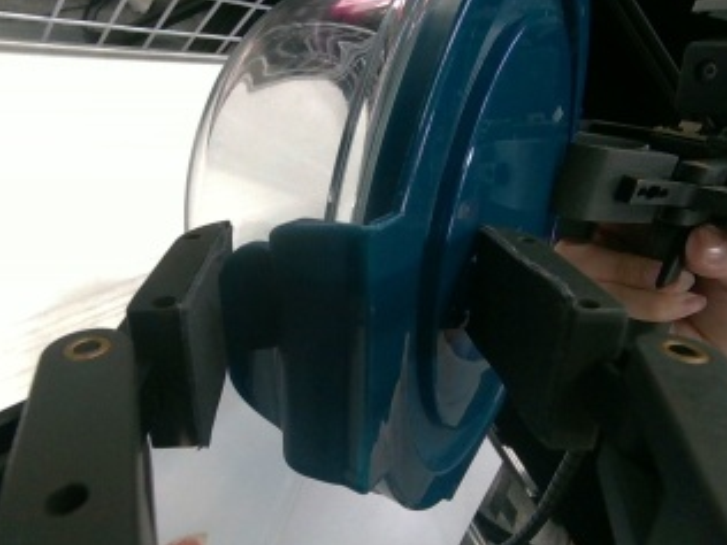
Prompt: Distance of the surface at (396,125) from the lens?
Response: 8.9 centimetres

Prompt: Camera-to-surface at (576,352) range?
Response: 8.4 centimetres

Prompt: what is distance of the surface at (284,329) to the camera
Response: 8.9 centimetres

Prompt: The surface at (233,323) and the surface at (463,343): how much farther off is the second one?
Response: 3.2 centimetres

